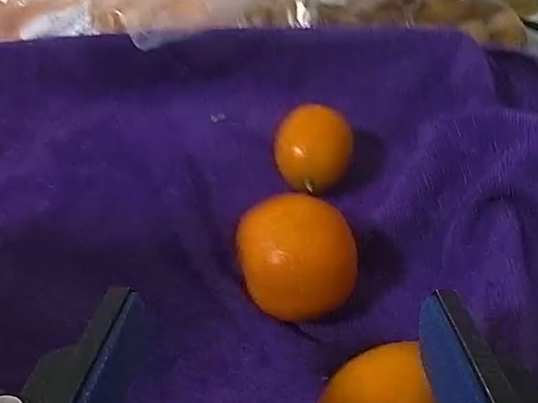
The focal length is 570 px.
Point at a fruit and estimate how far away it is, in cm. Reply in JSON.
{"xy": [293, 244], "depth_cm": 17.0}
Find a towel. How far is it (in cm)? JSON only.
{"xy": [119, 162], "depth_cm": 26.2}
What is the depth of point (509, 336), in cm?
14.2
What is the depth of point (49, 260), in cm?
22.0
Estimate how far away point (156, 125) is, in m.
0.28
